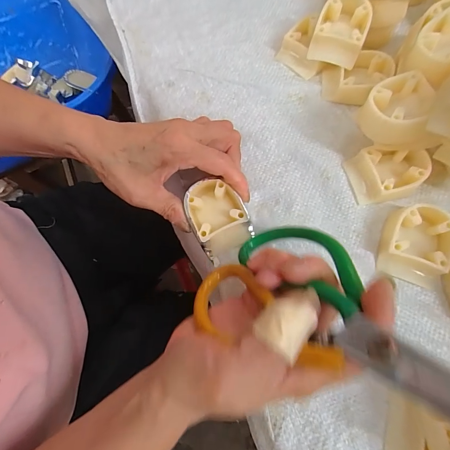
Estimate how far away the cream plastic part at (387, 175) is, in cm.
24.9
